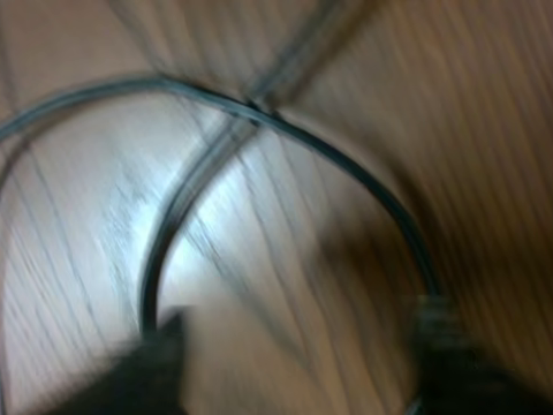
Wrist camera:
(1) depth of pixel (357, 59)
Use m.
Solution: 0.121m.
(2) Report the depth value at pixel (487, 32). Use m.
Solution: 0.111m.
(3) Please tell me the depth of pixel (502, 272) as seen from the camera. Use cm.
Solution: 12.2cm.
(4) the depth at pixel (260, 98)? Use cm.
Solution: 13.1cm.
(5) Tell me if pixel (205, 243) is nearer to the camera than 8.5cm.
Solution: No.
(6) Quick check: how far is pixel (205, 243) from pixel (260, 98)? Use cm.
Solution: 5.9cm.
